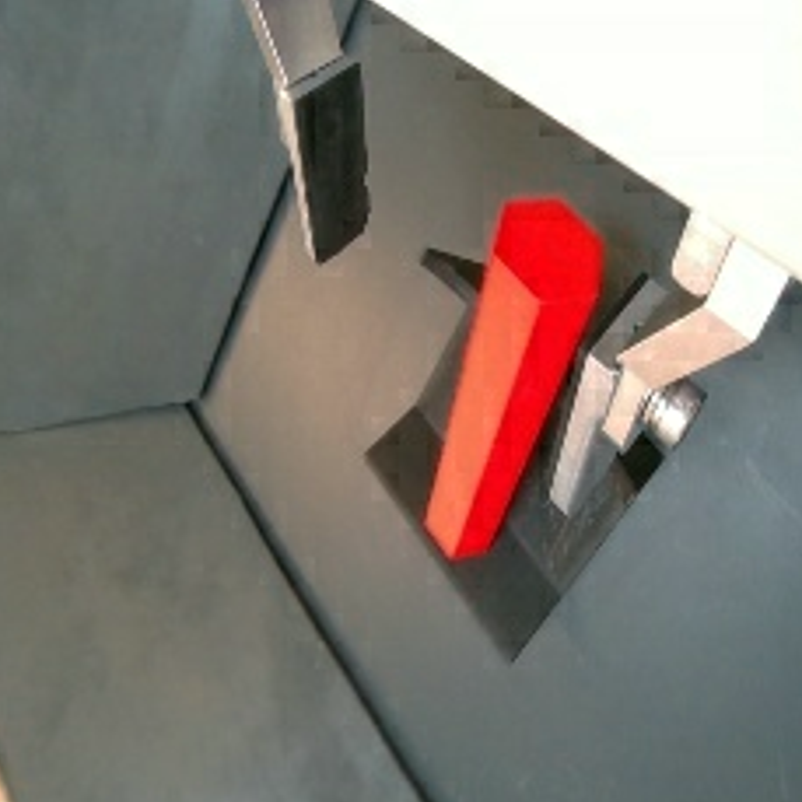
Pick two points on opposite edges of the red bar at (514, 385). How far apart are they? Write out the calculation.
Real size ≈ 14.9 cm
Edge pixels: (470, 554), (563, 205)
Apparent size = √((563 − 470)² + (554 − 205)²) = 361 px
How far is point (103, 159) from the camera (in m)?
0.358
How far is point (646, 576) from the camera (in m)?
0.279
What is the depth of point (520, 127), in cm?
29.3
